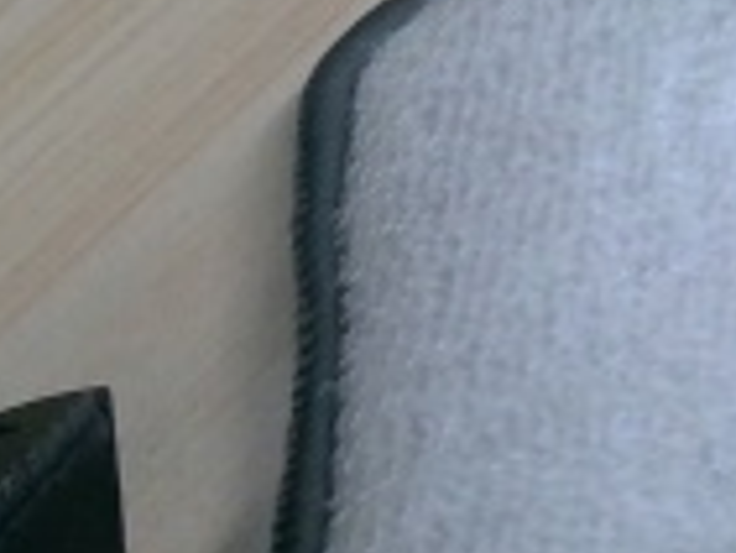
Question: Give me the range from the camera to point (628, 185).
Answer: 12.1 centimetres

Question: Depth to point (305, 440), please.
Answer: 11.4 centimetres

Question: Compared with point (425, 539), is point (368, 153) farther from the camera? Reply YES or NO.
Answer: YES

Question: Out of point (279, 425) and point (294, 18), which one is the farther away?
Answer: point (294, 18)

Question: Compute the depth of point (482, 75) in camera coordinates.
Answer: 13.2 centimetres

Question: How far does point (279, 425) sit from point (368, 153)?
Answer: 3.2 centimetres

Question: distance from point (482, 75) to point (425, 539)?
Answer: 5.6 centimetres

